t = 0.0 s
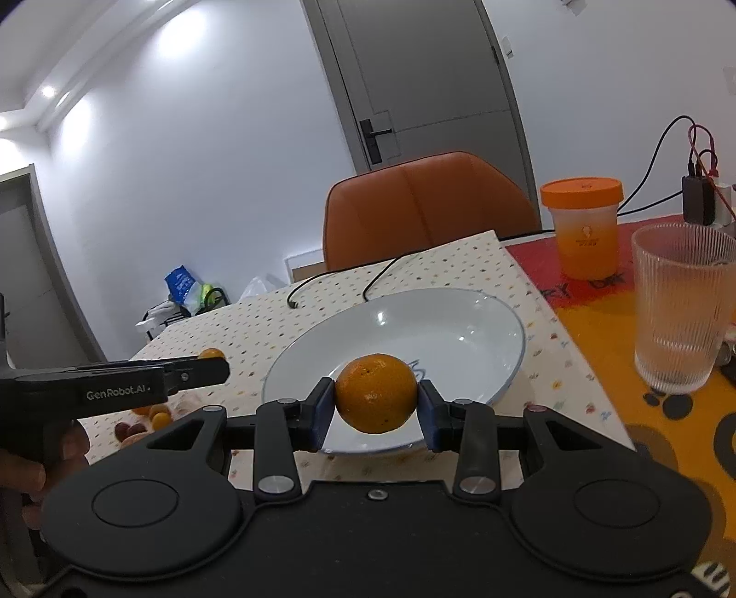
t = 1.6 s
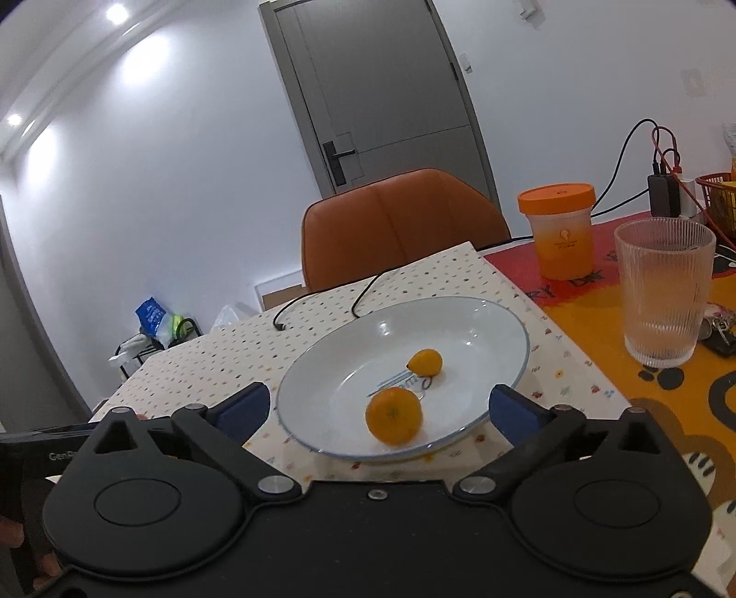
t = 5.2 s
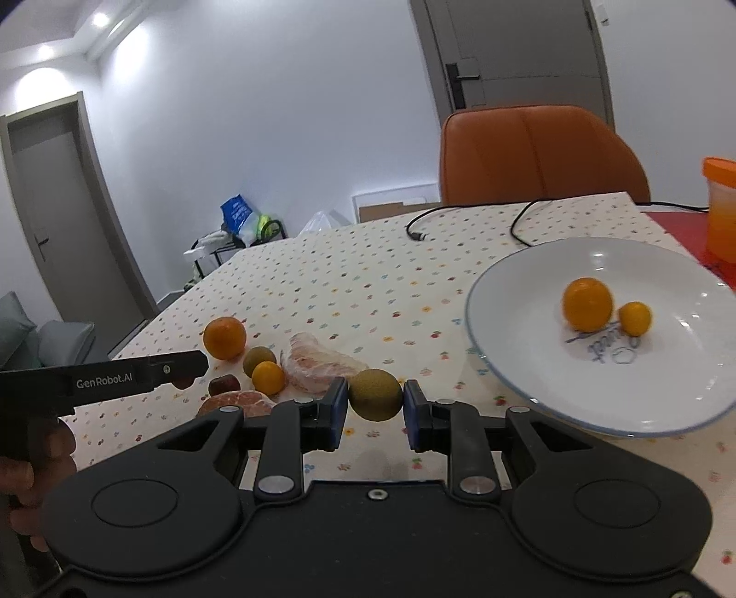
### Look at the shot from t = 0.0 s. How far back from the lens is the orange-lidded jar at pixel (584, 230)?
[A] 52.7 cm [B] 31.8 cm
B

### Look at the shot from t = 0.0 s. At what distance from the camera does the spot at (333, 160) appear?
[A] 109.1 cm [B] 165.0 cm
B

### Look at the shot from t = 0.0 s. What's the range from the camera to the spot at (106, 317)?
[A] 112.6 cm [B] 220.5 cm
B

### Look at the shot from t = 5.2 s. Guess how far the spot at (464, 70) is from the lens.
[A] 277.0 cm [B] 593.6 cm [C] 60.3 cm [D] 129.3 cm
D

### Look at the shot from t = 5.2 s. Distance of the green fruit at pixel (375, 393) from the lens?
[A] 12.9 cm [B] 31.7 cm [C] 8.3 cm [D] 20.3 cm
A

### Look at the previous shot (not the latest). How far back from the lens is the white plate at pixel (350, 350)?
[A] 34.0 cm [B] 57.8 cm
A

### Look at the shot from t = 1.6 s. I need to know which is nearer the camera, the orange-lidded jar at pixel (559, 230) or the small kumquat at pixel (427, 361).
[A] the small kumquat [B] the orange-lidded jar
A

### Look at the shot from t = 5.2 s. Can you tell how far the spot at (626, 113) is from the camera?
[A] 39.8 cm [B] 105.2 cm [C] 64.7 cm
B

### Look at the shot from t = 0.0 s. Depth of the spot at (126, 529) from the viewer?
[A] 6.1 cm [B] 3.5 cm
B

